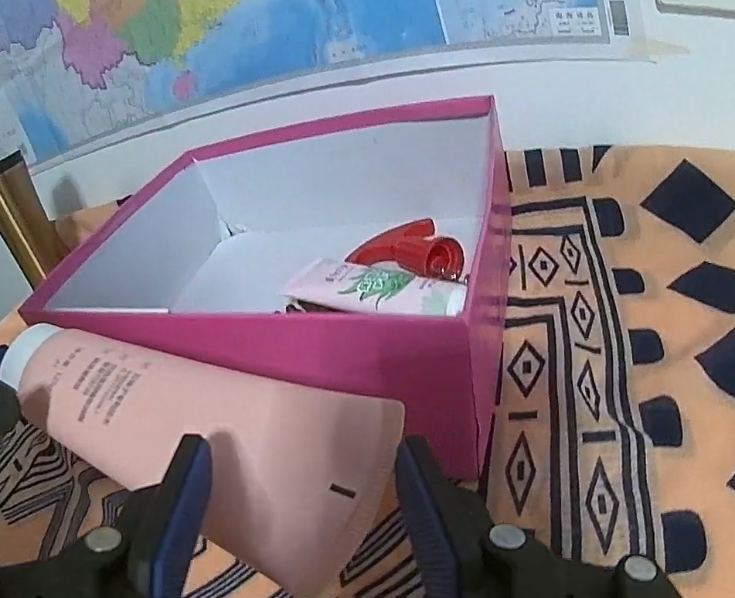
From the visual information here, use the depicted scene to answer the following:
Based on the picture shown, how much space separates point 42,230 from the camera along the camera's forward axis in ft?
1.66

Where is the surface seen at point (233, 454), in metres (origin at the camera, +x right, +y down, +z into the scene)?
(-0.035, 0.041, 0.118)

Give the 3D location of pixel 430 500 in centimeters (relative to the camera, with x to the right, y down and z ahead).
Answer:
(1.4, 4.0, 8.9)

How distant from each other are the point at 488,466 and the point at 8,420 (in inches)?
8.16

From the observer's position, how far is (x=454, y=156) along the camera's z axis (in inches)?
14.03

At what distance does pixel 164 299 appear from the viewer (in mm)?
396

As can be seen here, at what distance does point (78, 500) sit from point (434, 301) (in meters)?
0.26

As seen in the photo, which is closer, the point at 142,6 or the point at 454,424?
the point at 454,424

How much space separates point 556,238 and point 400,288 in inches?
5.89

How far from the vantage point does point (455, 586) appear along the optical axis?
0.07m

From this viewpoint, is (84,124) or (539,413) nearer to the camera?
(539,413)

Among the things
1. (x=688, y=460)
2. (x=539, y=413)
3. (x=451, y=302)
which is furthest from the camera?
(x=451, y=302)

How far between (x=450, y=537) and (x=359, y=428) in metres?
0.05

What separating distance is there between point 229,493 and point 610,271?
11.80 inches

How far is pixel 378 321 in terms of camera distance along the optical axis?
162 millimetres

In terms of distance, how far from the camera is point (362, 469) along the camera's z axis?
11.5cm

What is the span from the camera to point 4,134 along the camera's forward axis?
22.70 inches

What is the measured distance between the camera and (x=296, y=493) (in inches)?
4.34

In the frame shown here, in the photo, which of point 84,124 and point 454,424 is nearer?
point 454,424

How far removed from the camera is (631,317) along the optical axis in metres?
0.27

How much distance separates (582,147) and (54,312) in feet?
1.28

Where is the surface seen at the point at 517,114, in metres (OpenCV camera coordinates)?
(0.125, -0.150, 0.355)

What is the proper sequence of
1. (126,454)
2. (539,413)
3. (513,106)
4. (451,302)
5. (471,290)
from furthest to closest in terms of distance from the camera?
(513,106) > (451,302) > (539,413) > (471,290) > (126,454)
